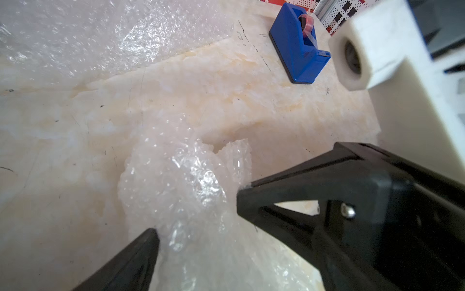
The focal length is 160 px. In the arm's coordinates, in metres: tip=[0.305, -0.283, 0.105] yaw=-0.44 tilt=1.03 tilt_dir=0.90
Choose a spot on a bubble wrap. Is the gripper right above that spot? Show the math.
Bubble wrap: at (73, 41)
Going straight down, the gripper lands at: (203, 239)
Offset right in the image ≈ -0.149 m
Offset up in the image ≈ 0.151 m
Image right, in the arm's axes = (cos(yaw), sin(yaw)) = (cos(-0.44), sin(-0.44)) = (0.905, -0.426)
Image up, in the arm's axes = (-sin(yaw), cos(yaw)) = (0.426, 0.905)
Move = offset right × image right + offset up × image up = -0.149 × (0.905, -0.426) + 0.151 × (0.426, 0.905) = (-0.071, 0.200) m
Goal = tip + move = (0.305, -0.283) + (-0.071, 0.200) = (0.234, -0.083) m
Length of the move = √((-0.071)² + 0.200²) = 0.212 m
Lined up (within 0.02 m)? 0.212 ≥ 0.02, so no
